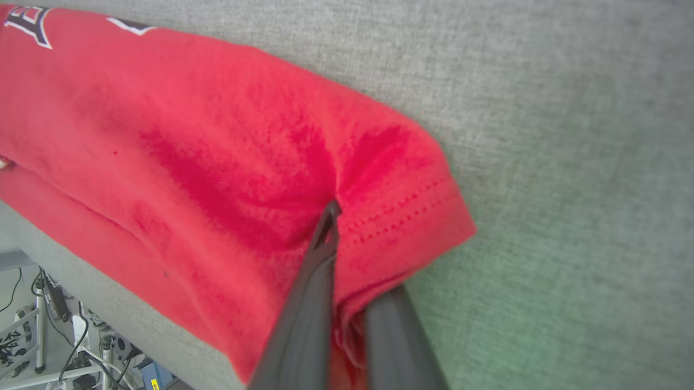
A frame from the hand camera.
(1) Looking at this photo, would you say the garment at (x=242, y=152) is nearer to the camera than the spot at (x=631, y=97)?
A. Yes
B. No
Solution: B. No
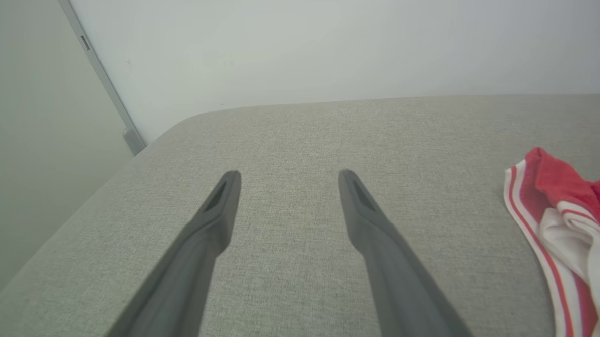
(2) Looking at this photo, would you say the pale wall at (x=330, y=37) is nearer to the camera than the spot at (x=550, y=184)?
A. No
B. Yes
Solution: A. No
